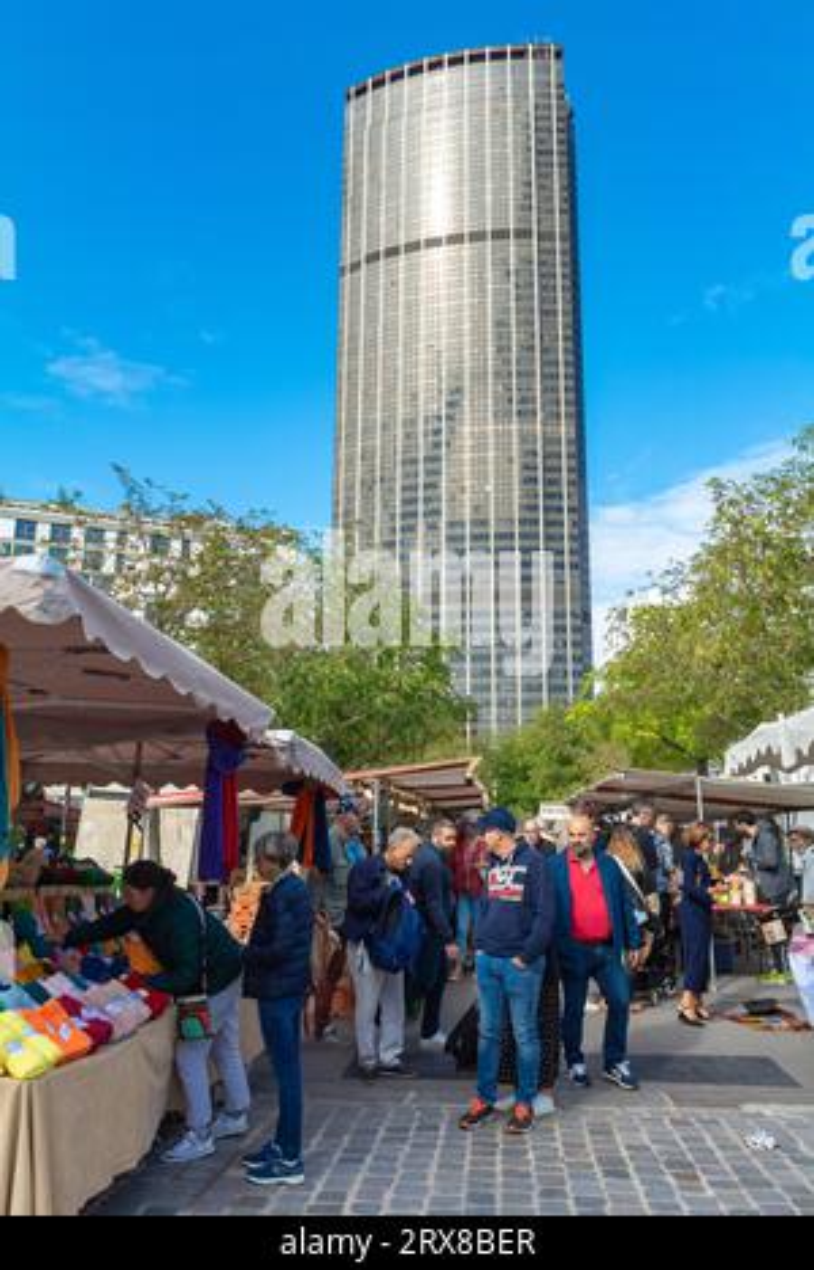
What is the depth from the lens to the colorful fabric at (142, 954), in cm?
575.8
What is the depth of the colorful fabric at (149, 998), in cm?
535.4
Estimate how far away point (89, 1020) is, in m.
4.582
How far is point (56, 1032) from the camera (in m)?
4.273
